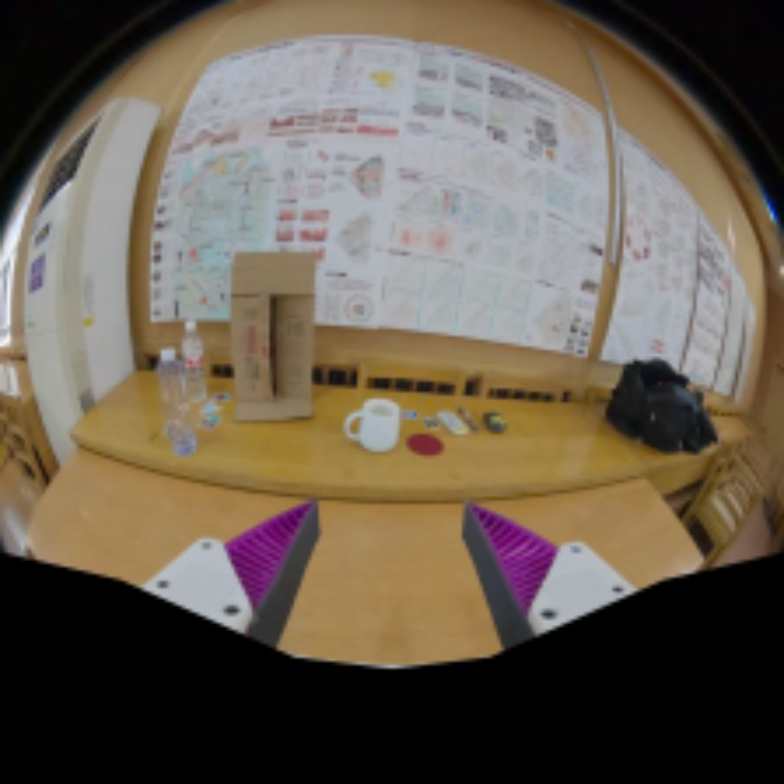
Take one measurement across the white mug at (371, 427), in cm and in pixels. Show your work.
True size ≈ 11.0 cm
Edge pixels: (371, 400), (371, 449)
Size in pixels = 449 - 400 = 49 px
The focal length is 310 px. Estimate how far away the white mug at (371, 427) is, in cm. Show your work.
Depth = focal length * true size / size in pixels = 310 * 11.0 / 49 = 69.6 cm
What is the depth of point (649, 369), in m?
0.797
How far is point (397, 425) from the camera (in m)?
0.662
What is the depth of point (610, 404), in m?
0.957
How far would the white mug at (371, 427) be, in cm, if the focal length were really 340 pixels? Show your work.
Depth = focal length * true size / size in pixels = 340 * 11.0 / 49 = 76.3 cm
